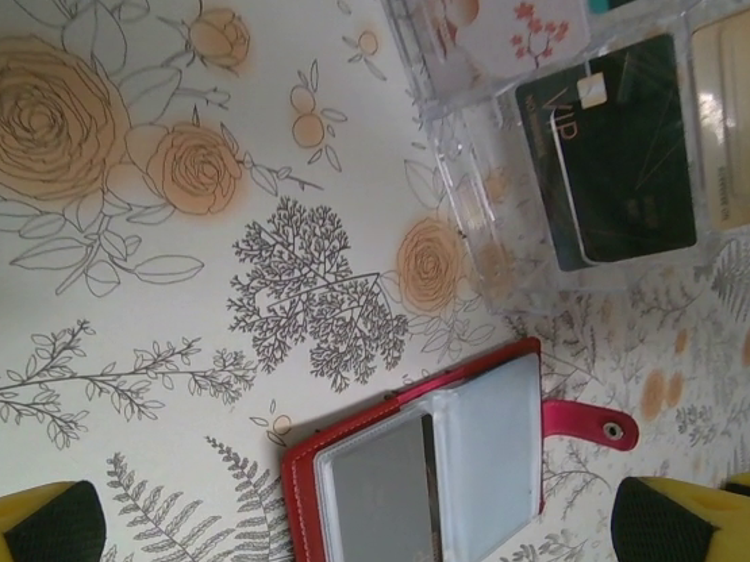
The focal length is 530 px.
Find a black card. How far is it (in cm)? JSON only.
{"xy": [602, 120], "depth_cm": 19.9}
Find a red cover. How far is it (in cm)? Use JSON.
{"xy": [604, 426], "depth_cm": 27.3}
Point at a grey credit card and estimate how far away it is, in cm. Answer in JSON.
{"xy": [385, 534], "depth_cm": 21.2}
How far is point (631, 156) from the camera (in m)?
0.203
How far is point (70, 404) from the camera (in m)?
0.143
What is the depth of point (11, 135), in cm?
12.7
